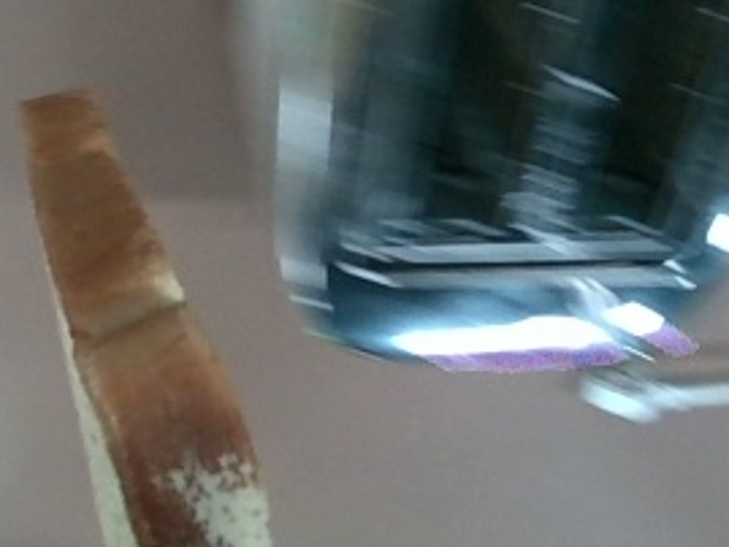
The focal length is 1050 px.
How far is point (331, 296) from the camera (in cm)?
32.9
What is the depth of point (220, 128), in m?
0.494
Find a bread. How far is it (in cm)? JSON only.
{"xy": [182, 499], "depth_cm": 14.0}
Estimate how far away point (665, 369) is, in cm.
63.1
